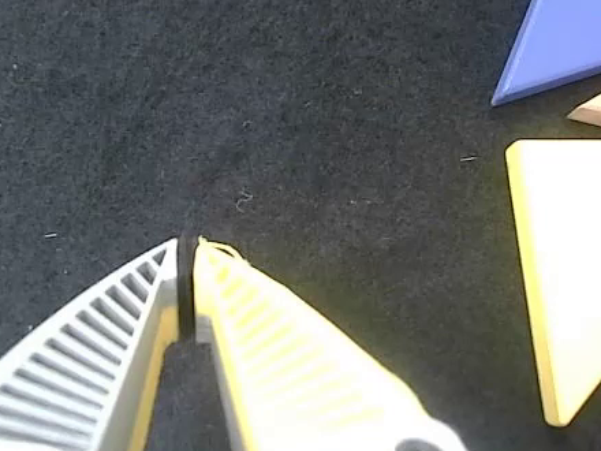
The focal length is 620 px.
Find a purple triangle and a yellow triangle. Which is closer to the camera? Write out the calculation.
Purple triangle: pixel (586, 28), depth ≈ 16.6 cm
Yellow triangle: pixel (586, 261), depth ≈ 14.3 cm
Compare the depths: 14.3 < 16.6
Closer: yellow triangle
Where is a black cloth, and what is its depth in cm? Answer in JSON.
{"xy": [68, 41], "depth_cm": 17.6}
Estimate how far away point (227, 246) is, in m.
0.16
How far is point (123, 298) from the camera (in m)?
0.11
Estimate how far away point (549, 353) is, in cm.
13.8
